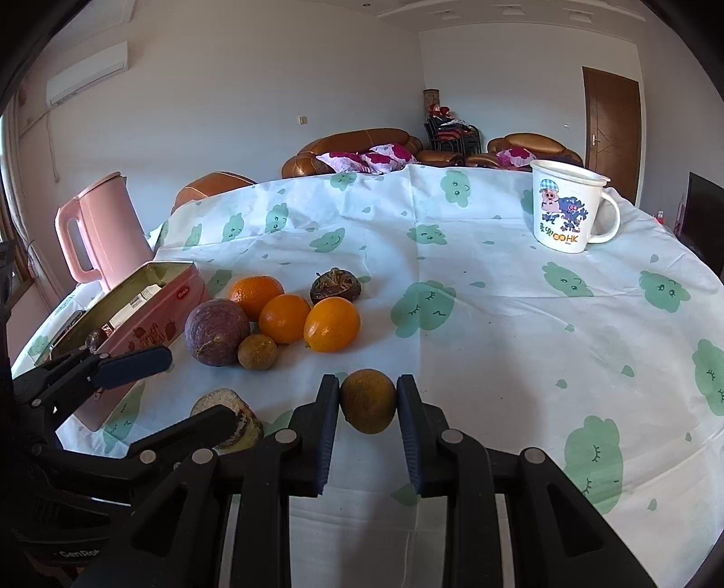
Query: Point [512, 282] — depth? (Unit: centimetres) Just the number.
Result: 22.4
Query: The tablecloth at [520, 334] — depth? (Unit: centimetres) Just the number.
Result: 17.3
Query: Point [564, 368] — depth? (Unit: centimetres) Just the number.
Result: 14.4
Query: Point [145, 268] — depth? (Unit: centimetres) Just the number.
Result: 29.4
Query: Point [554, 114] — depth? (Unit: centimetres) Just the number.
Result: 243.6
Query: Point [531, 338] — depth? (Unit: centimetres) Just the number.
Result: 16.9
